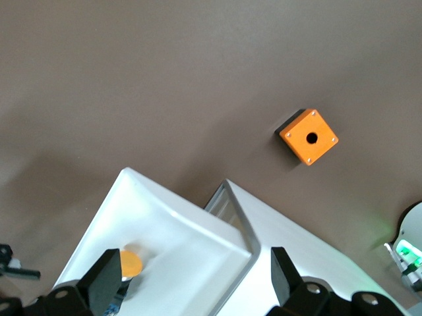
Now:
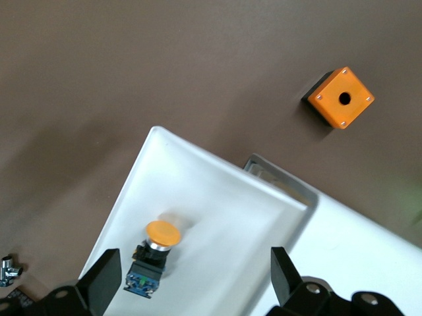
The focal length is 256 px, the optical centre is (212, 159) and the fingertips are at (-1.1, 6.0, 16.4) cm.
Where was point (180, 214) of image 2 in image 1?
[145, 245]
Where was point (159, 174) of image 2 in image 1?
[127, 210]
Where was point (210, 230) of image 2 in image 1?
[171, 260]
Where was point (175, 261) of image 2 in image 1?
[137, 286]
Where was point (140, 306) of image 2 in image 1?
out of view
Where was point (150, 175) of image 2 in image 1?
[118, 210]
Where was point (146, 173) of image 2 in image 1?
[114, 209]
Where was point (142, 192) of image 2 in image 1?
[111, 225]
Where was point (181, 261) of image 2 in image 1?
[143, 285]
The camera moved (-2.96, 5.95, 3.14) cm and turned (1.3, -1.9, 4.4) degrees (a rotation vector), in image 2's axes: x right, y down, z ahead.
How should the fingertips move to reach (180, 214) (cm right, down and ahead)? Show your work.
In image 1: (145, 245)
Lens distortion: small
Corrected for the turn = (145, 245) rotated by (-1.3, 1.9, -4.4) degrees = (160, 255)
Disparity in y = 255 − 214 = 41 px
Pixels from centre = 255 − 159 = 96 px
Depth = (focal length × move down − pixels from centre × move ahead) / disparity = (256 × 5.95 − 96 × 3.14) / 41 = (1523.2 − 301.44) / 41 = 1221.76 / 41 = 29.8 cm
Right of the camera = (x − centre x) × depth / focal length = (180 − 212) × 29.8 / 256 = -3.7 cm
Down from the camera = (y − centre y) × depth / focal length = (214 − 159) × 29.8 / 256 = 6.4 cm
From the fingertips = (right, down, depth) − fingertips = (-3.7, 6.4, 29.8) − (-1.1, 6.0, 16.4) = (-2.6, 0.4, 13.4) cm
Between the fingers? no
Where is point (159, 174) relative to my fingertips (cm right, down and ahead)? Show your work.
In image 1: (127, 210)
Lens distortion: small
Corrected for the turn = (127, 210) rotated by (-1.3, 1.9, -4.4) degrees = (140, 222)
Disparity in y = 222 − 174 = 48 px
Pixels from centre = 222 − 159 = 63 px
Depth = (focal length × move down − pixels from centre × move ahead) / disparity = (256 × 5.95 − 63 × 3.14) / 48 = (1523.2 − 197.82) / 48 = 1325.38 / 48 = 27.6 cm
Right of the camera = (x − centre x) × depth / focal length = (159 − 212) × 27.6 / 256 = -5.7 cm
Down from the camera = (y − centre y) × depth / focal length = (174 − 159) × 27.6 / 256 = 1.6 cm
From the fingertips = (right, down, depth) − fingertips = (-5.7, 1.6, 27.6) − (-1.1, 6.0, 16.4) = (-4.6, -4.4, 11.2) cm
Between the fingers? no
